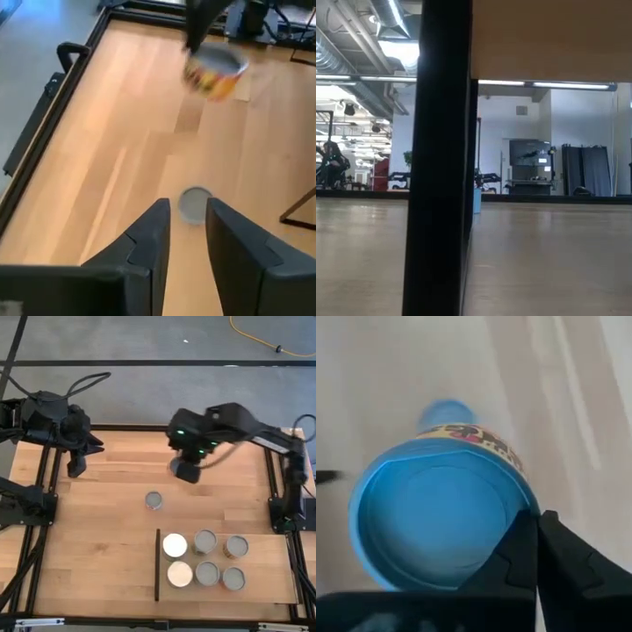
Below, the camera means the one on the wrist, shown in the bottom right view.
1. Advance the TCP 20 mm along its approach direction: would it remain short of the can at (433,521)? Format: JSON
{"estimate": false}
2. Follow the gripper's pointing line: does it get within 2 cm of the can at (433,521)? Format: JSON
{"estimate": false}
